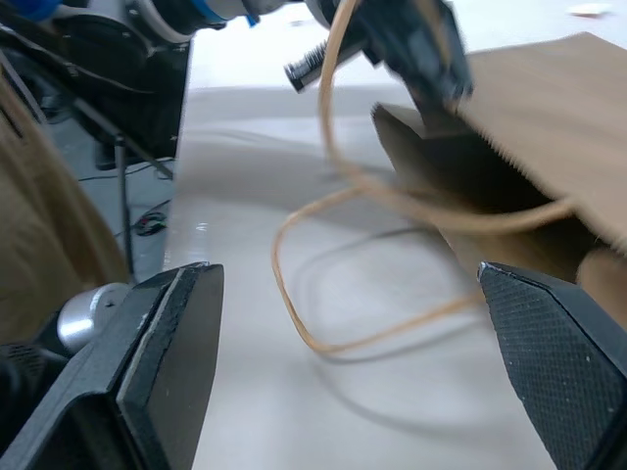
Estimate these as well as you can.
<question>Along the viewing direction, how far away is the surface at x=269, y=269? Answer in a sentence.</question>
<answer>That's 21.8 centimetres.</answer>
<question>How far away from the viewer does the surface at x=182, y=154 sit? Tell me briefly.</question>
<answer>Depth: 32.4 centimetres.</answer>
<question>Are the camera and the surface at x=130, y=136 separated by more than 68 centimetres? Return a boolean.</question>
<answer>True</answer>
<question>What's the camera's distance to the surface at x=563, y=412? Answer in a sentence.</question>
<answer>The surface at x=563, y=412 sits about 6.9 centimetres away.</answer>
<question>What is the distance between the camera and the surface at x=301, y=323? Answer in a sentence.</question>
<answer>I'd say 19.1 centimetres.</answer>
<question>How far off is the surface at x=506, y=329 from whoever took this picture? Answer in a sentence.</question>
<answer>It's about 9.0 centimetres away.</answer>
